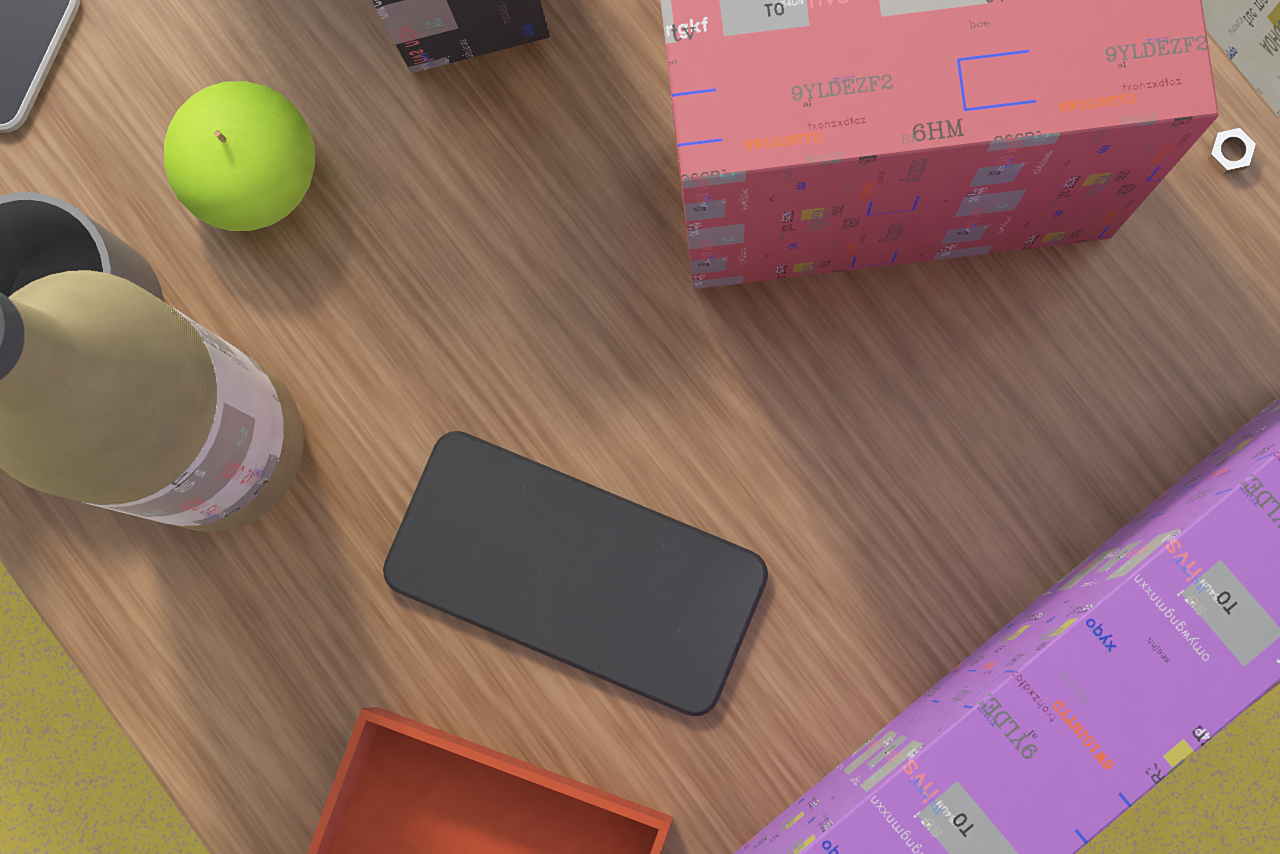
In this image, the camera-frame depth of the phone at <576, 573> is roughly 86.9cm.
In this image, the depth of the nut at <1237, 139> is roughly 88.0cm.
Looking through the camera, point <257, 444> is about 80.7cm away.
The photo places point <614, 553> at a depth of 86.9cm.
